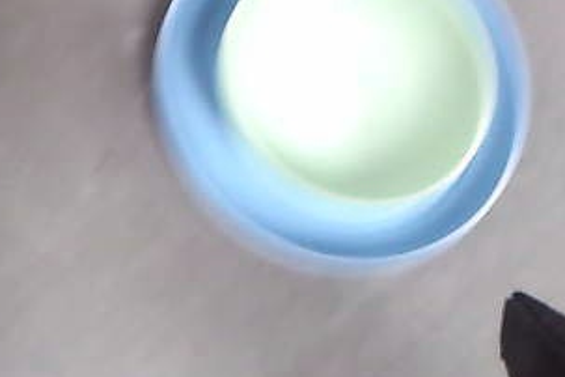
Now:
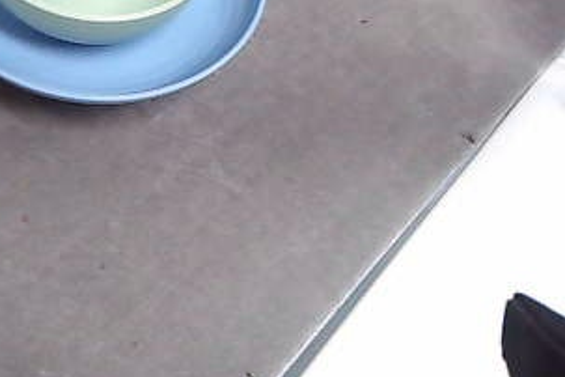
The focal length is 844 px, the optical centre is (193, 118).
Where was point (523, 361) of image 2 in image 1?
on the gripper
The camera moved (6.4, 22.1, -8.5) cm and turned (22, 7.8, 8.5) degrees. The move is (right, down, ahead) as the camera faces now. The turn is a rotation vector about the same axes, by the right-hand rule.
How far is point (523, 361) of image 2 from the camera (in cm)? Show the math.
In image 1: it moves with the camera, so can't triangulate
Depth by eye ≈ 11.3 cm
